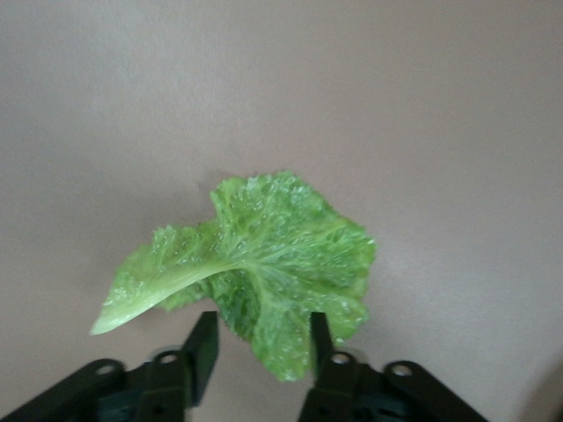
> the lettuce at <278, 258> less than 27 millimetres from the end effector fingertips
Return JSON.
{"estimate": false}
